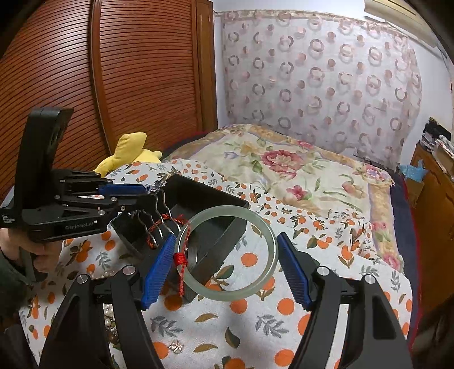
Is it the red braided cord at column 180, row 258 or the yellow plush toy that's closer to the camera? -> red braided cord
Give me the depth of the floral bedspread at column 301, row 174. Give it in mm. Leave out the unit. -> 859
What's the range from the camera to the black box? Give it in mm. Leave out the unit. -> 235
